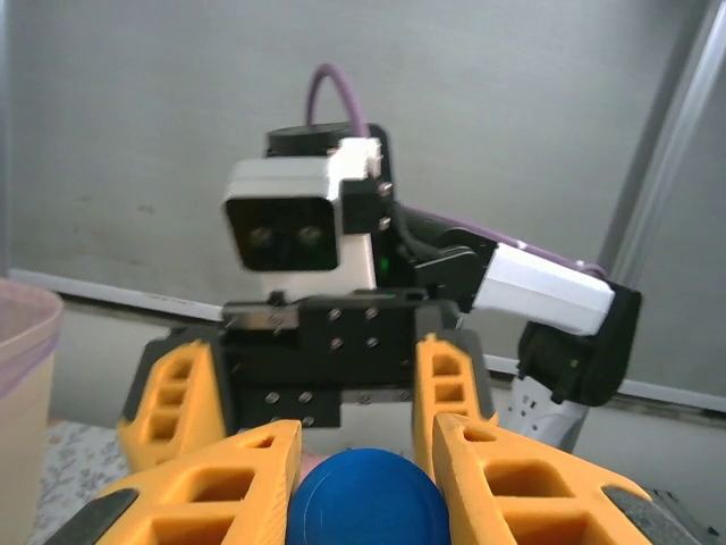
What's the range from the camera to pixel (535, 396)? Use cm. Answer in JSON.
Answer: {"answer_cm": 44.6}
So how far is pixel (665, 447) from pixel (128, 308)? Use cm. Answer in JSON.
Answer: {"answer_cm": 109.8}
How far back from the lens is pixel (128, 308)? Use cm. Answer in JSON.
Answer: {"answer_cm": 84.0}
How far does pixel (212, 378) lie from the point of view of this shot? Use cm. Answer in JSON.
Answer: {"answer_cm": 18.4}
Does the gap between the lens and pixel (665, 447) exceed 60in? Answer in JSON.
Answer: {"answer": false}
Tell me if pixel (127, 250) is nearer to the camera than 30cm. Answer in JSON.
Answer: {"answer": false}
